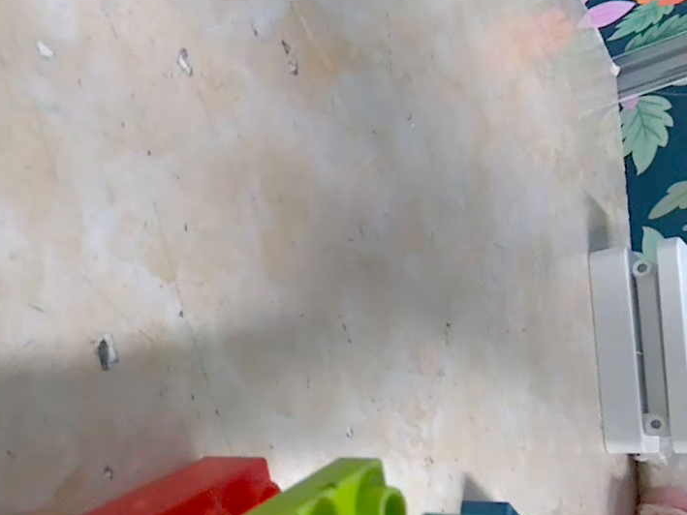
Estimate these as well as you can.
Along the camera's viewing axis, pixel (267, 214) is 20 cm out.
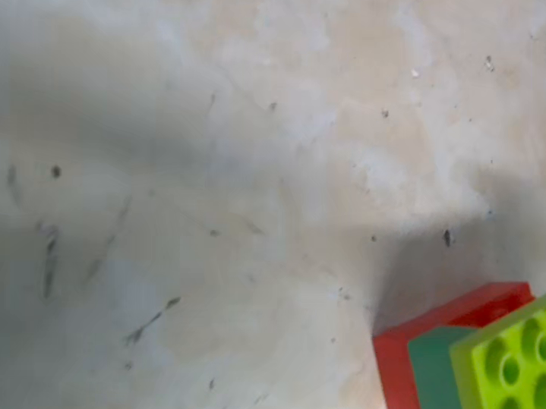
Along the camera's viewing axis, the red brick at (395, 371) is 16 cm out.
